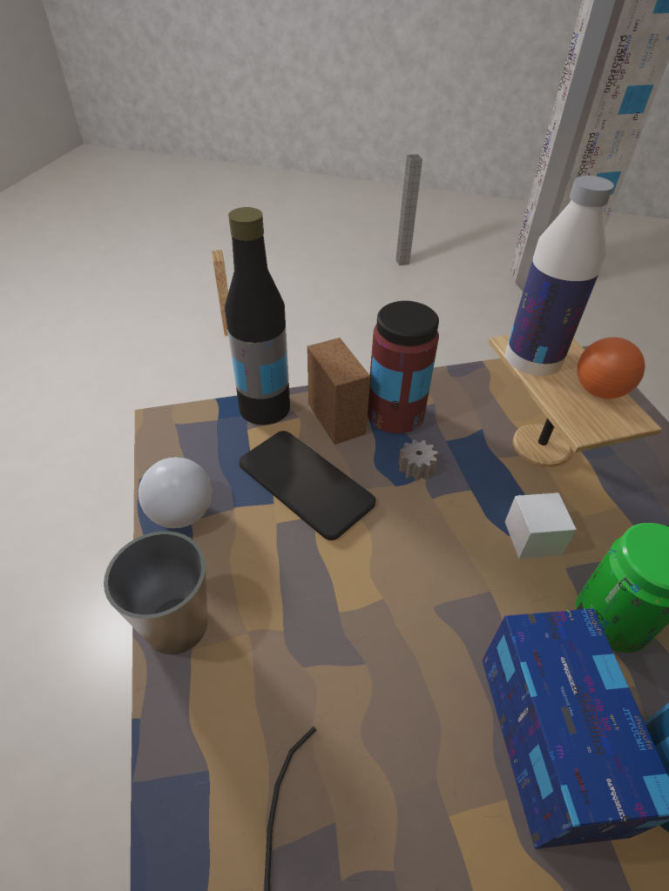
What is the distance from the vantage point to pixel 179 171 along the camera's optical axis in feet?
11.272

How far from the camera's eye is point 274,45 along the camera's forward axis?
9.934ft

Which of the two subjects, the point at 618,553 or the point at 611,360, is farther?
the point at 611,360

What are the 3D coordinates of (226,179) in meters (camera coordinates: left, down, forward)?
(0.653, -1.602, 3.366)

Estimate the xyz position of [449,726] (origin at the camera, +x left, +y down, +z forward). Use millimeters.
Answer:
(-86, 212, 421)

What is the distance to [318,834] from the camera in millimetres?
373

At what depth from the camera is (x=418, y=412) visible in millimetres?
613

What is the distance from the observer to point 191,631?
434 millimetres

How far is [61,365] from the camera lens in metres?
2.132

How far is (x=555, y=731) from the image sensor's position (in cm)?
34.6

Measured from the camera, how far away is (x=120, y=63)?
3314 mm

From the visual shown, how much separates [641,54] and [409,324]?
2.234 metres

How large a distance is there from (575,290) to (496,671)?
0.324 meters

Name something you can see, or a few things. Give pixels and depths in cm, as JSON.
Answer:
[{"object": "cup", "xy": [158, 587], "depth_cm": 46.9}, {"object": "phone", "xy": [307, 485], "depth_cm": 57.0}]

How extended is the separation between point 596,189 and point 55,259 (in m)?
2.804

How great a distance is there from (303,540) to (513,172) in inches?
127.79

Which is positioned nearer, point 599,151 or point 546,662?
point 546,662
